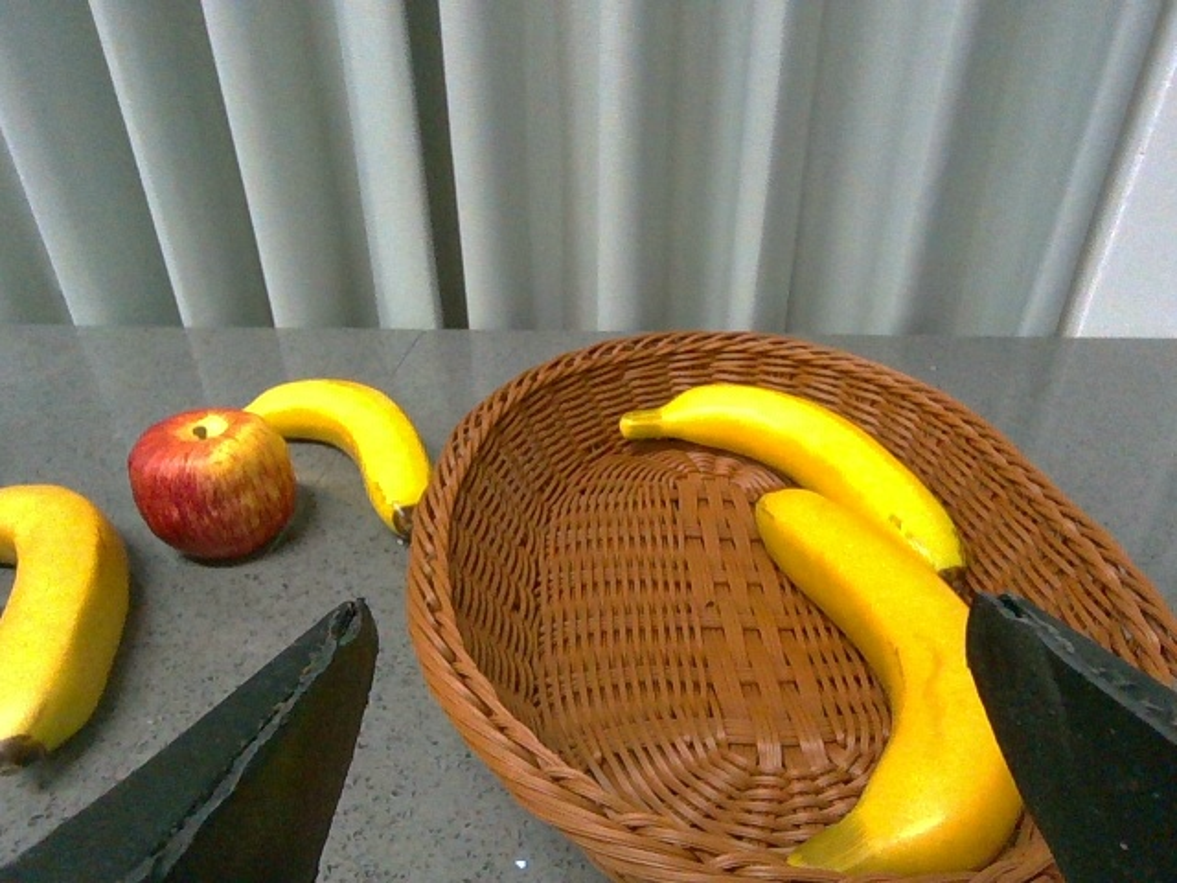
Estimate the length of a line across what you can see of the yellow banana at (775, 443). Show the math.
Real size ≈ 15.8 cm
Edges: (673, 399), (949, 519)
Size in pixels = √((949 - 673)² + (519 - 399)²) = 301 px
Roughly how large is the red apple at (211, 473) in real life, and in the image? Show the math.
Real size ≈ 7.3 cm
Edges: (201, 410), (225, 557)
Size in pixels = √((225 - 201)² + (557 - 410)²) = 149 px
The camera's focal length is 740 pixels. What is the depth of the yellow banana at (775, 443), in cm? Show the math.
Distance from the camera = focal length × real size / size in pixels = 740 × 15.8 / 301 = 38.8 cm
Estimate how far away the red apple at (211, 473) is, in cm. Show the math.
Distance from the camera = focal length × real size / size in pixels = 740 × 7.3 / 149 = 36.3 cm
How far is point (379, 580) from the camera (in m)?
0.348
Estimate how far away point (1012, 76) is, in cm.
55.7
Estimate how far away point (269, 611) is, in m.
0.329
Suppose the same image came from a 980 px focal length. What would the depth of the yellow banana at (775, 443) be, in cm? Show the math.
Distance from the camera = focal length × real size / size in pixels = 980 × 15.8 / 301 = 51.4 cm
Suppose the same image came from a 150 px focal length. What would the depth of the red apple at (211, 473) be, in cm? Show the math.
Distance from the camera = focal length × real size / size in pixels = 150 × 7.3 / 149 = 7.3 cm
